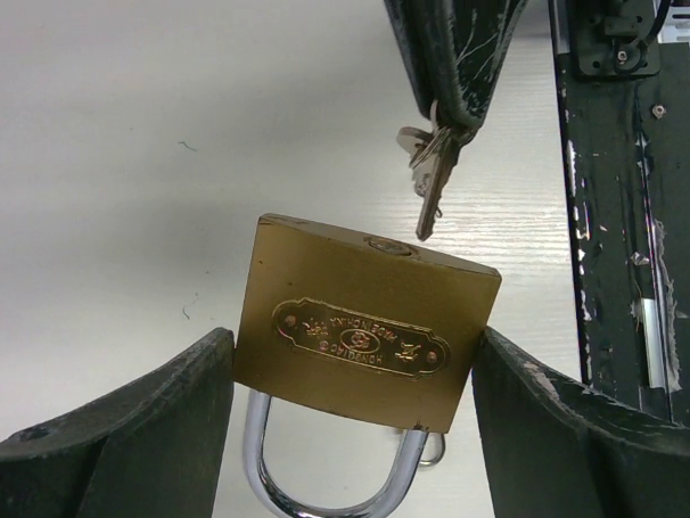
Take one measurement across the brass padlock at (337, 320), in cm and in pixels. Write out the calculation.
Real size ~ 6.5 cm
Endpoints: (245, 297), (474, 354)
Size in pixels = sqrt((474 - 245)**2 + (354 - 297)**2) = 236 px
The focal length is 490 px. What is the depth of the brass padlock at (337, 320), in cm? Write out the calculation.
Depth = focal length * real size / size in pixels = 490 * 6.5 / 236 = 13.5 cm
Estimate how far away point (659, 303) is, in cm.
38.7
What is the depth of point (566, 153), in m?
0.41
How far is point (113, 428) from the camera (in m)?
0.08
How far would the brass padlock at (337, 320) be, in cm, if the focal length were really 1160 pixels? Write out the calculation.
Depth = focal length * real size / size in pixels = 1160 * 6.5 / 236 = 31.9 cm
